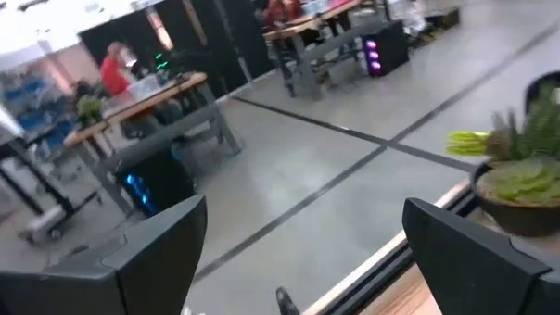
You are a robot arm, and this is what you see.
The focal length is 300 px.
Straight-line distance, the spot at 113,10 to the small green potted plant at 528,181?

about 439.8 cm

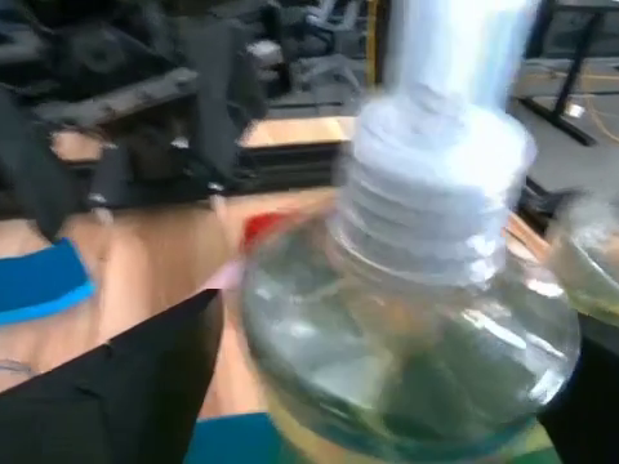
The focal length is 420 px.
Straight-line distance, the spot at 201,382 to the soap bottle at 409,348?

about 4.8 cm

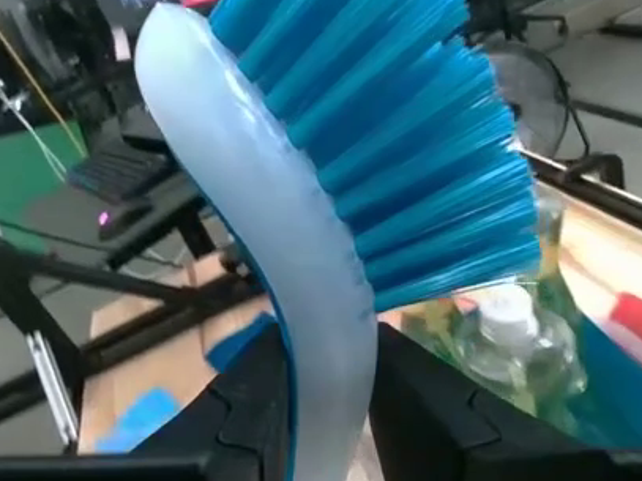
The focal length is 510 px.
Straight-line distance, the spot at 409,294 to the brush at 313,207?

about 2.4 cm

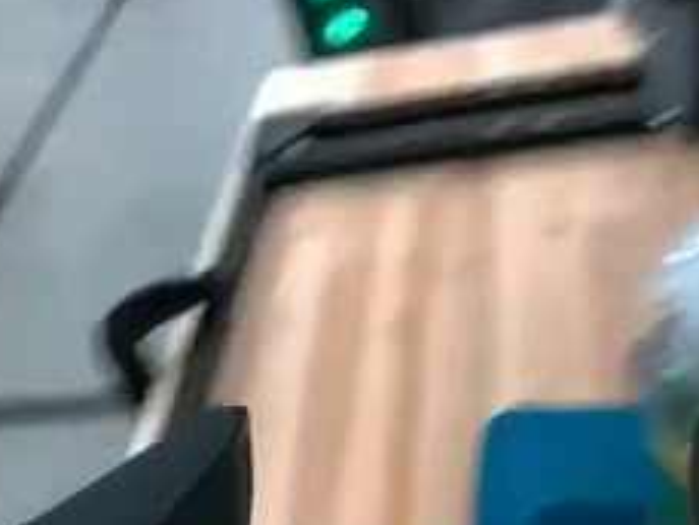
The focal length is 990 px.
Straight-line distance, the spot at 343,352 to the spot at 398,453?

about 9.7 cm

